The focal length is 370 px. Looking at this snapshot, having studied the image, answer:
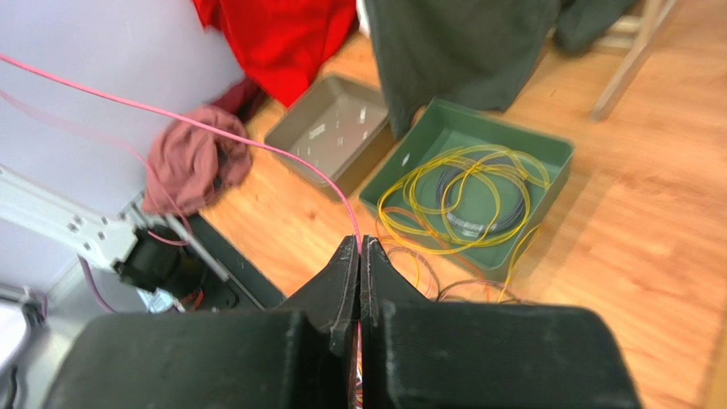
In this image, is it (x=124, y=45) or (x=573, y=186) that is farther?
(x=124, y=45)

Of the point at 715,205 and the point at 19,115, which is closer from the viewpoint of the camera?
the point at 715,205

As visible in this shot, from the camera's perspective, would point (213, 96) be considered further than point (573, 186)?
Yes

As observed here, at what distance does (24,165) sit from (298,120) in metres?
0.483

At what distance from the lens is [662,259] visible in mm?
381

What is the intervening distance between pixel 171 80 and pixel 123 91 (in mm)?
89

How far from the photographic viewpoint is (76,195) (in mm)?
706

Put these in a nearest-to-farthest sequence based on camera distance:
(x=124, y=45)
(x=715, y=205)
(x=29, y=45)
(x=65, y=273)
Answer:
(x=715, y=205), (x=29, y=45), (x=124, y=45), (x=65, y=273)

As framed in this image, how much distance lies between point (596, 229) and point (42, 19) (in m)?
0.848

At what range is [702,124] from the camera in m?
0.435

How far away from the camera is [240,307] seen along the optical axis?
21.53 inches

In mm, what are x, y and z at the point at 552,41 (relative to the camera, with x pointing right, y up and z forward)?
(293, 245, 549)

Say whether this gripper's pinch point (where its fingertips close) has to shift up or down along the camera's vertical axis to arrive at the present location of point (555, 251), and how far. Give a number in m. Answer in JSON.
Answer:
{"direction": "down", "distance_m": 0.040}

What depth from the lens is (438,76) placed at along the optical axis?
553 millimetres

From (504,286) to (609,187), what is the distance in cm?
17.8

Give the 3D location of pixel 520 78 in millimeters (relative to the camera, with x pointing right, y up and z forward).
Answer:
(239, 184, 538)

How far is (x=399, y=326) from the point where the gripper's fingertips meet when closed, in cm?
11.6

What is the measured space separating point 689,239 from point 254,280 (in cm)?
54.6

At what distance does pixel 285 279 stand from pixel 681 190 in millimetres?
505

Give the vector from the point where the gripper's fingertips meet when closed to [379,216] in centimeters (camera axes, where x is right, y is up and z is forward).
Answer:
(2.8, -0.1, 35.0)

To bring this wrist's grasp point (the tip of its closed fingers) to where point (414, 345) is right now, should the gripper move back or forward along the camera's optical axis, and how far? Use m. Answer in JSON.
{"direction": "back", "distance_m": 0.117}

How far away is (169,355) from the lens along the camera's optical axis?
3.2 centimetres

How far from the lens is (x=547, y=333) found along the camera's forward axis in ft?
0.107

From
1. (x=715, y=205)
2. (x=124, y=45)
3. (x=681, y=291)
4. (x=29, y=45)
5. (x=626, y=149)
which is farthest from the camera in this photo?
(x=124, y=45)

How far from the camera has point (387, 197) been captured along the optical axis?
53.4 cm

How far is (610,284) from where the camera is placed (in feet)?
1.268

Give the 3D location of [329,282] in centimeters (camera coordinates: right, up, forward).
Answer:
(-0.8, -2.1, 9.5)
